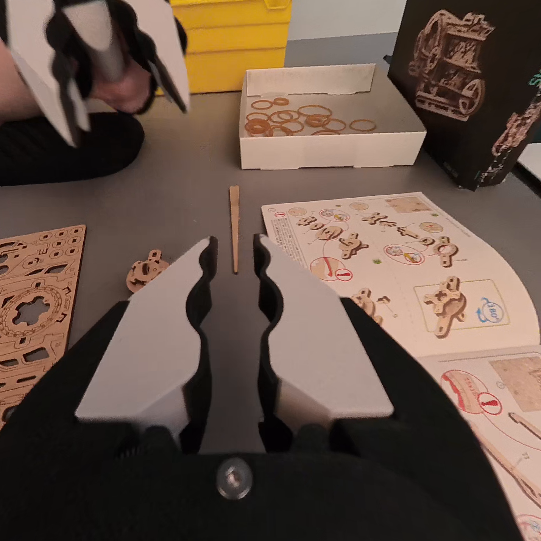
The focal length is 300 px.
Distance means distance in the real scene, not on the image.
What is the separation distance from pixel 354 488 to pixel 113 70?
27.3 cm

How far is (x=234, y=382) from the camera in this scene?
0.17 metres

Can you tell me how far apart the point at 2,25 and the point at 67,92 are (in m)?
0.05

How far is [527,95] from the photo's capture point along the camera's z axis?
0.731ft

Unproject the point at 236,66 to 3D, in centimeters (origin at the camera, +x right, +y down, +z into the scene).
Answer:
(-4.8, -27.7, 40.5)

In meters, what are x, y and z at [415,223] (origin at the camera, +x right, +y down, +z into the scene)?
(0.106, -0.036, 0.241)

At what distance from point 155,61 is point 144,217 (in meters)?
0.12

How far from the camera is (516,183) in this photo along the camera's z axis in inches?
11.58

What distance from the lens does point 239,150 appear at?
329 millimetres

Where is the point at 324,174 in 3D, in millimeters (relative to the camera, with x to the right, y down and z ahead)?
(50, -94, 302)

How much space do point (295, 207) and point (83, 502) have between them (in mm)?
242

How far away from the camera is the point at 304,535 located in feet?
0.15

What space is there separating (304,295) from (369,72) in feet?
1.39

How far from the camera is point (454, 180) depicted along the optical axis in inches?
11.54

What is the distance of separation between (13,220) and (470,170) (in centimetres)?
39.9

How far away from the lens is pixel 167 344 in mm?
78

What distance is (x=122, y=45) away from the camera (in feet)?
0.67

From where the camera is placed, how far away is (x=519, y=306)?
7.56 inches
